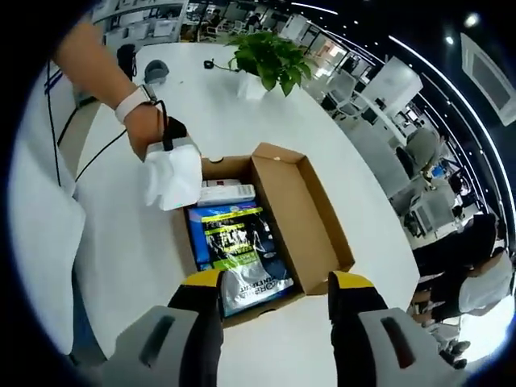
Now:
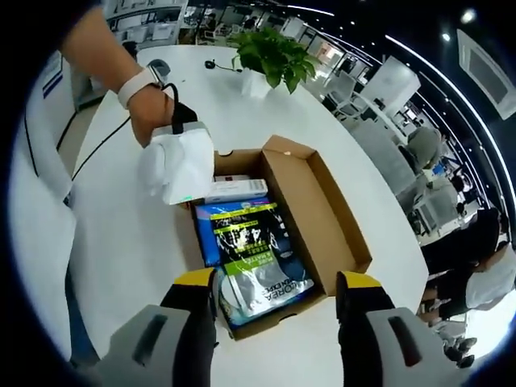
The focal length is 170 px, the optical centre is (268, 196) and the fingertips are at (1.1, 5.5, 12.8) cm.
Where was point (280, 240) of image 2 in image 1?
[265, 242]
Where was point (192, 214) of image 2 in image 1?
[185, 216]
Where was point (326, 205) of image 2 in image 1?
[313, 208]
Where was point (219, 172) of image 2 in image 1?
[211, 177]
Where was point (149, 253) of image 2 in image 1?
[148, 253]
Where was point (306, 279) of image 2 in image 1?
[287, 278]
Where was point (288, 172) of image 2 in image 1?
[275, 178]
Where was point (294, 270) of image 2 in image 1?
[276, 269]
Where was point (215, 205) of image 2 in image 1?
[206, 208]
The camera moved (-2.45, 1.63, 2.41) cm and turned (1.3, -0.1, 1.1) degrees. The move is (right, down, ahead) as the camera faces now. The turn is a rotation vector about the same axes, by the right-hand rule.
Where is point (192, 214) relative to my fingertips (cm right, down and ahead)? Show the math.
In image 1: (185, 216)
Lens distortion: small
Without the rotation = (185, 216) rotated by (-1.3, 0.1, -1.1) degrees = (186, 221)
Parallax in y = 221 - 214 = 7 px, too small to triangulate
Depth by eye ≈ 26.0 cm
Right of the camera ≈ -12.6 cm
Down from the camera ≈ 3.0 cm
From the fingertips = (right, down, depth) - fingertips = (-12.6, 3.0, 26.0) - (1.1, 5.5, 12.8) = (-13.7, -2.5, 13.2) cm
If I closed now, would that point be between the fingertips? no
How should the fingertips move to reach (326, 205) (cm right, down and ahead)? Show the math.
In image 1: (313, 208)
Lens distortion: too large to triangulate
Depth by eye ≈ 36.6 cm
Right of the camera ≈ 13.1 cm
Down from the camera ≈ 1.8 cm
From the fingertips = (right, down, depth) - fingertips = (13.1, 1.8, 36.6) - (1.1, 5.5, 12.8) = (12.0, -3.7, 23.8) cm
If I closed now, would that point be between the fingertips? no
